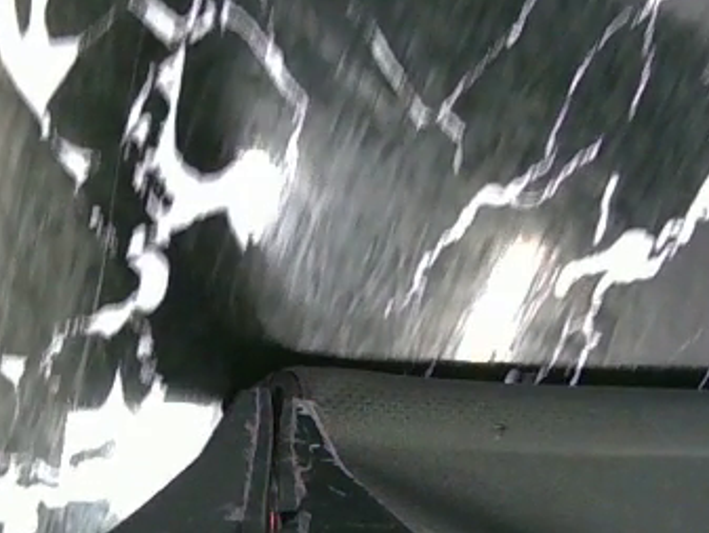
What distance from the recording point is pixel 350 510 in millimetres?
89

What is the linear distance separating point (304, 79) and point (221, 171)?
2.0cm

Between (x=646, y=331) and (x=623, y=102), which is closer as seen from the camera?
(x=623, y=102)

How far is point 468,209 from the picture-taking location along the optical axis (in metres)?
0.152

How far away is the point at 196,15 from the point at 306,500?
3.01 inches

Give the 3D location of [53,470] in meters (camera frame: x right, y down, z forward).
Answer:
(-0.056, 0.038, 0.147)

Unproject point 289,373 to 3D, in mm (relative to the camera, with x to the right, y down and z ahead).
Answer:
(-12, 20, 153)

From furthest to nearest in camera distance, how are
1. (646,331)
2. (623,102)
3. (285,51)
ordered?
1. (646,331)
2. (623,102)
3. (285,51)

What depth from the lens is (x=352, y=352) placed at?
0.512 ft

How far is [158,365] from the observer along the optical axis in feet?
0.479

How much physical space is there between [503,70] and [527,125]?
0.011m

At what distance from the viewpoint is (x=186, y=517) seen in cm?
8.5

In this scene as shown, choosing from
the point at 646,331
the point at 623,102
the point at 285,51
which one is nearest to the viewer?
the point at 285,51

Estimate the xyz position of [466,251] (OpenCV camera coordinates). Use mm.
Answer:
(20, -3, 155)

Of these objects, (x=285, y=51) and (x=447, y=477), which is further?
(x=447, y=477)

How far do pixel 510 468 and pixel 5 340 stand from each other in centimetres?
10.7

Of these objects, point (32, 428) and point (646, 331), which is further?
point (646, 331)

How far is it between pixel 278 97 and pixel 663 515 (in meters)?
0.135

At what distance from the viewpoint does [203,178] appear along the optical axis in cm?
13.6

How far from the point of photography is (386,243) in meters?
0.150

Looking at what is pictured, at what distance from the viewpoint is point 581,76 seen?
0.149 meters

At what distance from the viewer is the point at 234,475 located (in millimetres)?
99
